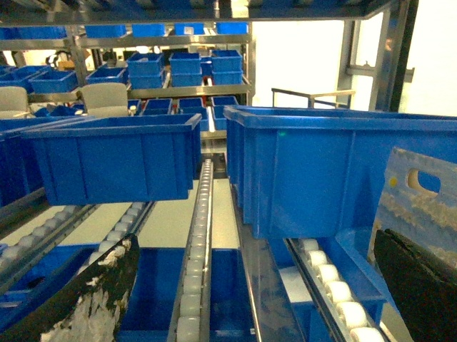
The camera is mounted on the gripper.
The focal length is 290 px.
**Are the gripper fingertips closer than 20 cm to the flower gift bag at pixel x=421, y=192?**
nope

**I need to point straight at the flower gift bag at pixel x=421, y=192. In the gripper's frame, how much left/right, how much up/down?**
0.172 m to the right / 0.082 m down

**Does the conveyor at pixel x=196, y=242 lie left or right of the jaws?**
left

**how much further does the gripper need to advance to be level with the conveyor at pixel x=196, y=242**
0.269 m

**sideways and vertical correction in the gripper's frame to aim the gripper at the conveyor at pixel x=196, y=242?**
0.067 m to the left / 0.256 m down

